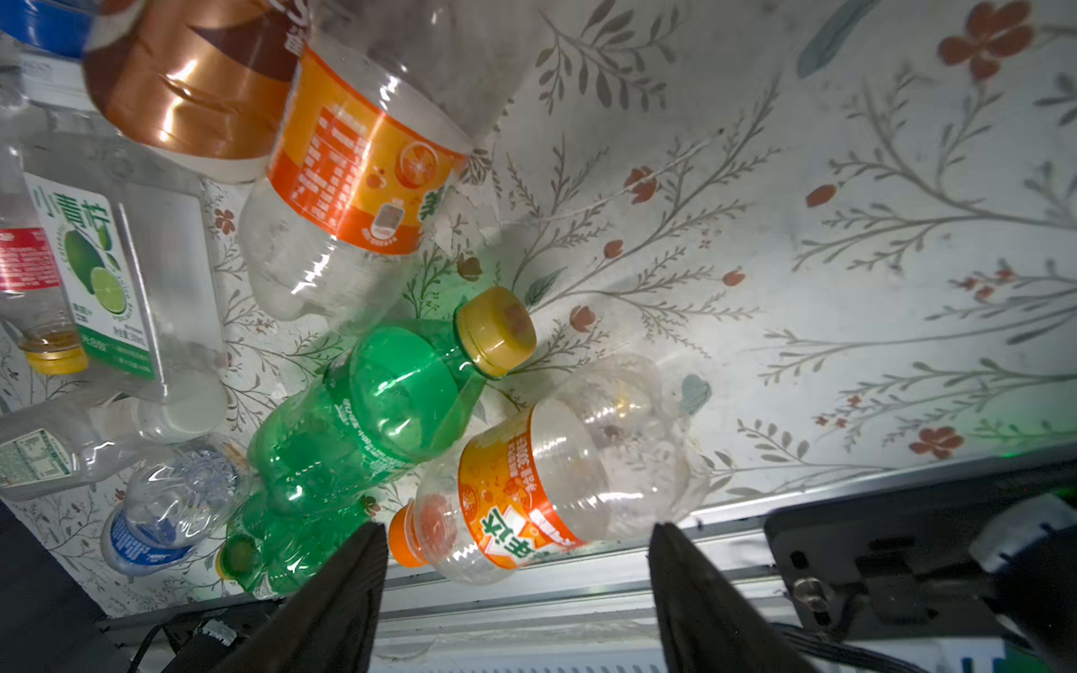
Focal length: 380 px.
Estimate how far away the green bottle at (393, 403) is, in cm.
14.8
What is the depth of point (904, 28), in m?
0.111
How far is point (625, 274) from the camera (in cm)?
15.8
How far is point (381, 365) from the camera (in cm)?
14.5
